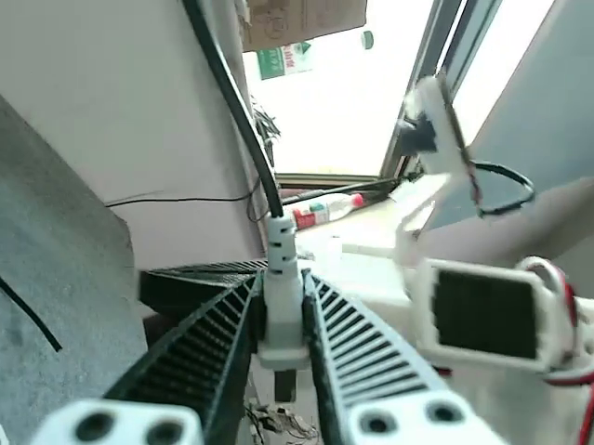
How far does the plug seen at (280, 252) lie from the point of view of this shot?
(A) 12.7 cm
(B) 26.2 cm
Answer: (A) 12.7 cm
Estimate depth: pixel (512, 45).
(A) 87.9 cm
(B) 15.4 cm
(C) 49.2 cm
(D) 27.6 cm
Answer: (A) 87.9 cm
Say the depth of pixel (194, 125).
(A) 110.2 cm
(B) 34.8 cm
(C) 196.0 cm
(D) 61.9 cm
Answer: (D) 61.9 cm
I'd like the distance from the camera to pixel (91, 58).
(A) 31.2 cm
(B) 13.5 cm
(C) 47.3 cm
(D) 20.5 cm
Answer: (C) 47.3 cm
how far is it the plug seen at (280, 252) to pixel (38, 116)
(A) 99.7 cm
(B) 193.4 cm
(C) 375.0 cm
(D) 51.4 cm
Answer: (D) 51.4 cm
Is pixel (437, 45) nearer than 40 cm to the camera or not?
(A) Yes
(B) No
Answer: (B) No
